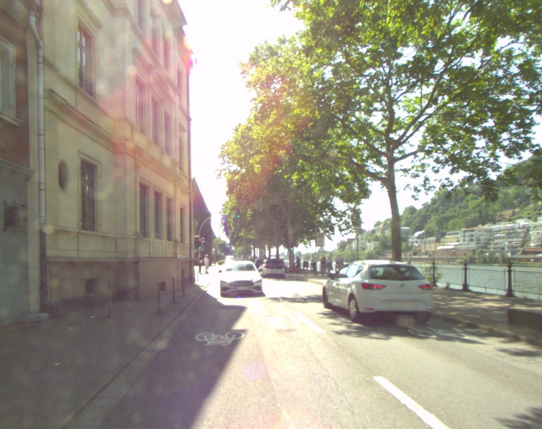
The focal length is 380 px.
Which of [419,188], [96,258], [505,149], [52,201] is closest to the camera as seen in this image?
[52,201]

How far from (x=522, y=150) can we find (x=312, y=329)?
16.2m

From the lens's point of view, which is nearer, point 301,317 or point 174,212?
point 301,317

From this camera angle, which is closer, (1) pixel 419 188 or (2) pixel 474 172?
(2) pixel 474 172

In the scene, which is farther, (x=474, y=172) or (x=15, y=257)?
(x=474, y=172)

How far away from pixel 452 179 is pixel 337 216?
27350 mm

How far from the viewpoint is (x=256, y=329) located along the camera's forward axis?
8.11 metres

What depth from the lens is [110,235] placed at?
12.4 m

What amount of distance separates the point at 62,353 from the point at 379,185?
64.1 feet

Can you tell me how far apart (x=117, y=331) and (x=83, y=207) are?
463 cm

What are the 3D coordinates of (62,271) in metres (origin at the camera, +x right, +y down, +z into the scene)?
(-5.59, 1.50, 9.42)

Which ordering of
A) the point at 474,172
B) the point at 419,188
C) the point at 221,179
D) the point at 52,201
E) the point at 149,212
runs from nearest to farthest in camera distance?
the point at 52,201
the point at 149,212
the point at 474,172
the point at 419,188
the point at 221,179

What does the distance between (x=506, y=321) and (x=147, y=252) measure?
1179 cm

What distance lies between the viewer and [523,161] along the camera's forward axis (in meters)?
18.2

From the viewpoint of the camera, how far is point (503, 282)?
47.5ft

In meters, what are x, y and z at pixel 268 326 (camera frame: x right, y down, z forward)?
(-0.12, 2.60, 8.53)

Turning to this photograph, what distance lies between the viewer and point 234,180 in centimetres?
3960

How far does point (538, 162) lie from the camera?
17369 mm

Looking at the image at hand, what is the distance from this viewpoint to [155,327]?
881 cm

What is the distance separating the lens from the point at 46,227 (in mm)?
8800

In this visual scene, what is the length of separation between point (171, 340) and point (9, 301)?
12.5 feet

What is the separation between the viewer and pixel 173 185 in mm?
18550

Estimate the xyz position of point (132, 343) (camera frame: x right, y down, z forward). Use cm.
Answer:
(-280, 256, 699)
